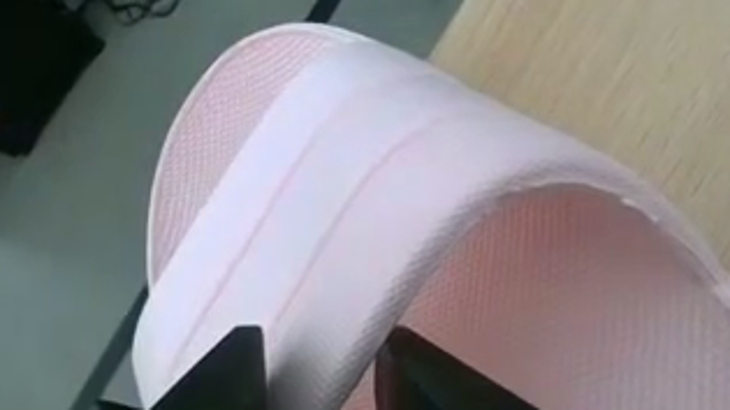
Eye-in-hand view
<question>What depth would a depth sensor at the camera report for pixel [314, 239]?
1) 0.6 feet
2) 0.4 feet</question>
<answer>2</answer>
<question>How much is the distance from pixel [314, 239] to pixel [19, 177]?
1) 3.6 feet
2) 1.7 feet
3) 7.7 feet</question>
<answer>3</answer>
<question>Checking: how far is pixel [513, 17] from my camera right now?
1) 1.2 feet
2) 0.7 feet</question>
<answer>1</answer>
<question>Measure the straight-line distance from pixel [406, 218] to pixel [513, 17].
1) 0.7 feet
2) 0.4 feet
3) 1.4 feet
4) 1.0 feet</question>
<answer>4</answer>
<question>Check whether the distance from the camera to pixel [1, 8] exceeds 10 feet.
1) Yes
2) No</question>
<answer>2</answer>
<question>If I'm looking through this camera, how far away is pixel [19, 177]?
1) 34.2 feet
2) 15.7 feet
3) 7.2 feet
4) 74.5 feet</question>
<answer>3</answer>
<question>Of pixel [406, 218] and pixel [12, 98], which has the smaller depth?
1) pixel [12, 98]
2) pixel [406, 218]</question>
<answer>2</answer>
